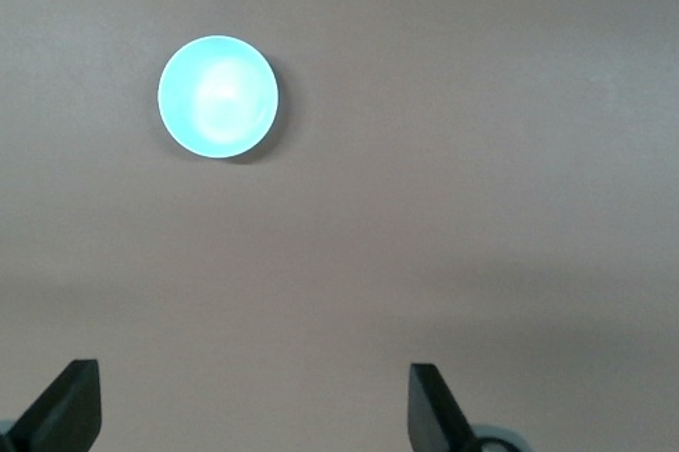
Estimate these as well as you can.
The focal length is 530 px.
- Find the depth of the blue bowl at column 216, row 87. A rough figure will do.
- 56 centimeters
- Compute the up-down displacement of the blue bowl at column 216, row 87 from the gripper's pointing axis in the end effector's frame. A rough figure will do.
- Up: 12 centimeters
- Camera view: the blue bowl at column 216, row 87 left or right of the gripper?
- Left
